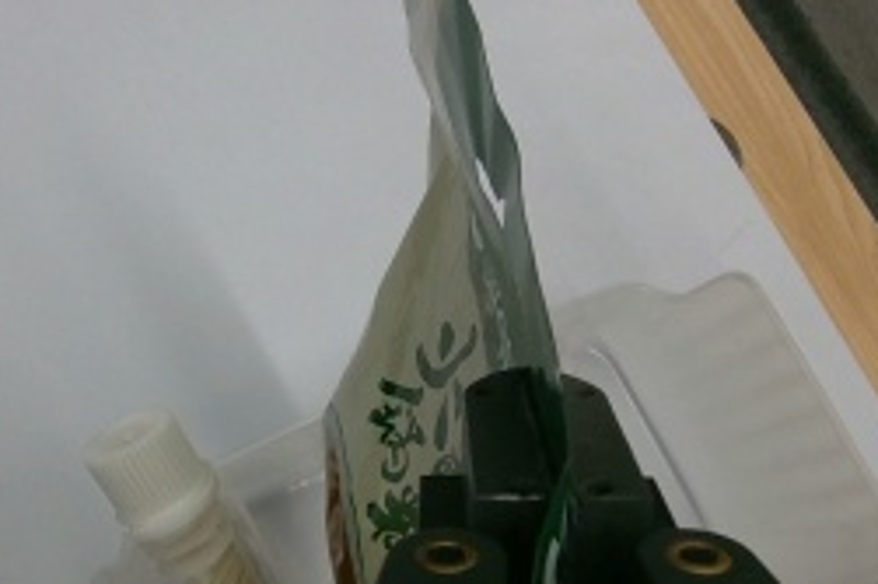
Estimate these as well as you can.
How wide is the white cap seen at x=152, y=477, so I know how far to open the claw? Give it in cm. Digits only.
1.6

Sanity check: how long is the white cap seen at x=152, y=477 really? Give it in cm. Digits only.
3.0

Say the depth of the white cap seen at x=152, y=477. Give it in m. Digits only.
0.132

